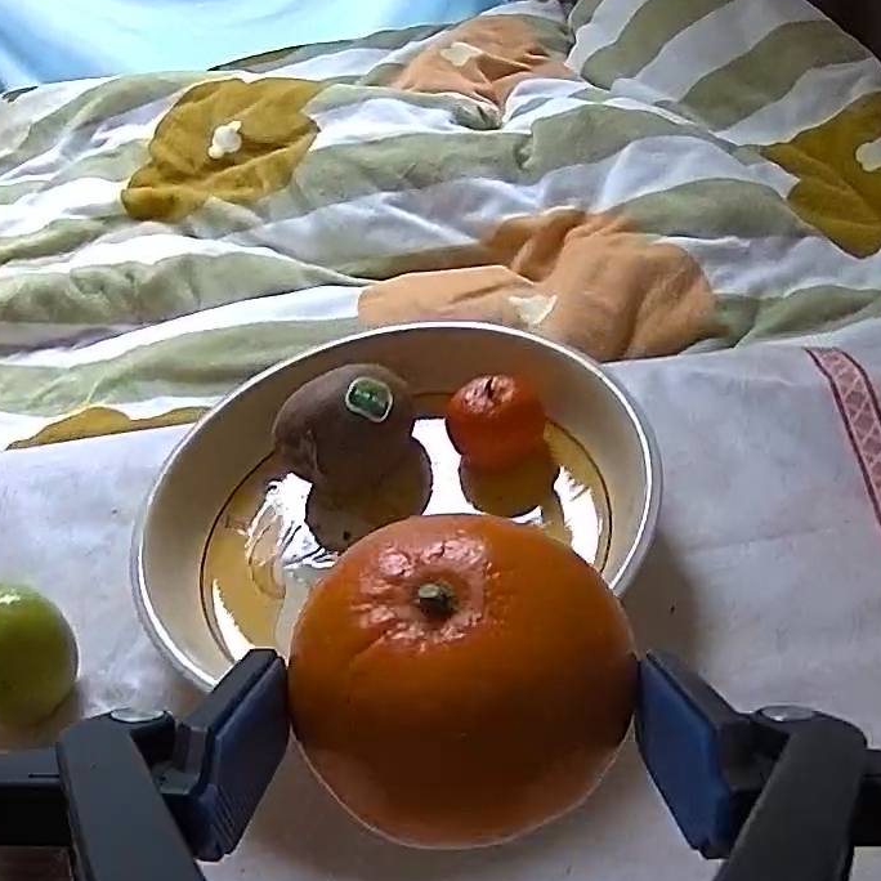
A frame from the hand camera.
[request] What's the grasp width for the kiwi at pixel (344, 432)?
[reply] I'd say 0.055 m.
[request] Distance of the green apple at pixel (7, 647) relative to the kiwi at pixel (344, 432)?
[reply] They're about 0.152 m apart.
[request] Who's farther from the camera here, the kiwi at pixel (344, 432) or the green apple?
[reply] The kiwi.
